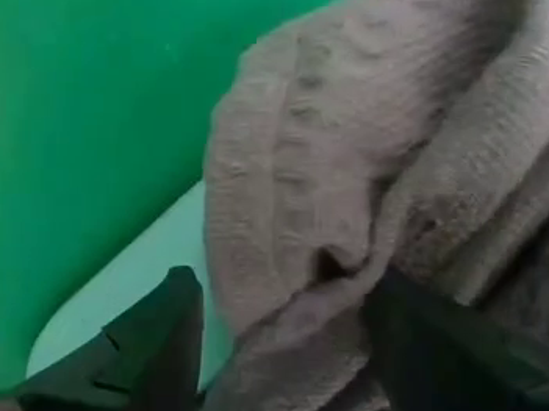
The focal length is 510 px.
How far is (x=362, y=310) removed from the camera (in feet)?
0.350

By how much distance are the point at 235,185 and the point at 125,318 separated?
36mm

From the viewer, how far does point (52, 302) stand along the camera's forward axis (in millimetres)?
186

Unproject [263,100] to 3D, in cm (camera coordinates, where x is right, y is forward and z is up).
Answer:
(-0.2, 10.0, 2.1)

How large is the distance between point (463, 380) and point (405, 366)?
18 millimetres

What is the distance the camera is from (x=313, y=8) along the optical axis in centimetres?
17.7

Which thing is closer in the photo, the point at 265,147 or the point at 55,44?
the point at 265,147

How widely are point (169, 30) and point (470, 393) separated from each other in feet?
0.426

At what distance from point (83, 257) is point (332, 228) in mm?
117

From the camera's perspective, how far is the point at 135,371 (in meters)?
0.061

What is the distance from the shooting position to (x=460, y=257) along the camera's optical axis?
0.348 ft

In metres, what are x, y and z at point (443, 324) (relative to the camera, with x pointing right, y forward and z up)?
(0.025, 0.077, -0.018)

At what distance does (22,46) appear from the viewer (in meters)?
0.134

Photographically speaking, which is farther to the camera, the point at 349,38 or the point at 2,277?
the point at 2,277

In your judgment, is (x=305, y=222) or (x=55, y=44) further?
(x=55, y=44)

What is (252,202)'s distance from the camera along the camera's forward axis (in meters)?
0.102

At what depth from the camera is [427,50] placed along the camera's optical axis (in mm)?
105
